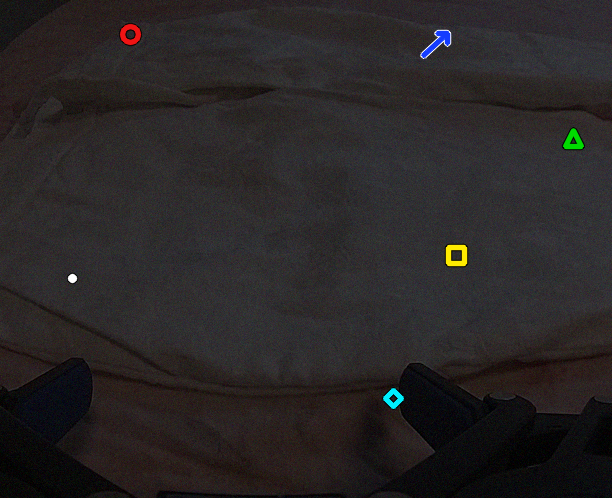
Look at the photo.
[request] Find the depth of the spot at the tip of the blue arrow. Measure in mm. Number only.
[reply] 390
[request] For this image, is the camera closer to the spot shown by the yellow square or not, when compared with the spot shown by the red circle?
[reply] yes
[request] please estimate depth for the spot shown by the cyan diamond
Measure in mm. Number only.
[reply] 171
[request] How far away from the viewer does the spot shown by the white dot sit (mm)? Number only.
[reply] 201
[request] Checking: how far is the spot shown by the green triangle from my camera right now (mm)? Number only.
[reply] 296
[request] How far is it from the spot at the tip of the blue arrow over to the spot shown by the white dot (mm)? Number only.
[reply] 363
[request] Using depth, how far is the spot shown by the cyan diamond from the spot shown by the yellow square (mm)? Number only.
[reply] 78
